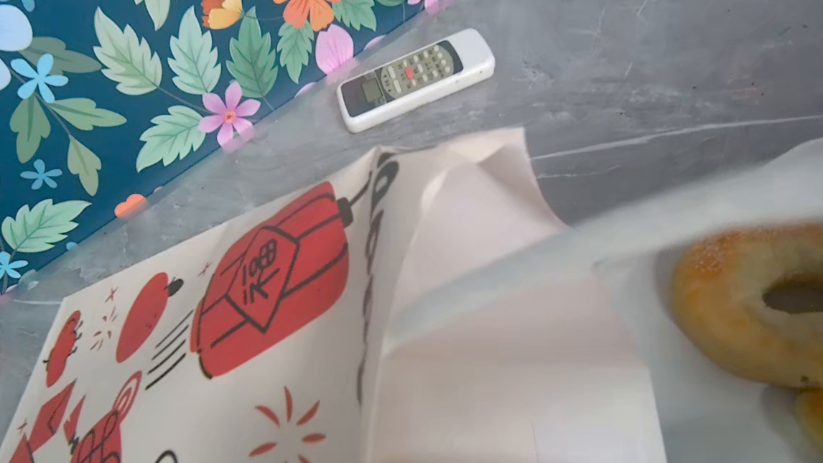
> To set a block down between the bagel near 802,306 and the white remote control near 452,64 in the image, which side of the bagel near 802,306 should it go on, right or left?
Left.
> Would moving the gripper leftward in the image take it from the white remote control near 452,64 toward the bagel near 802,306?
No.
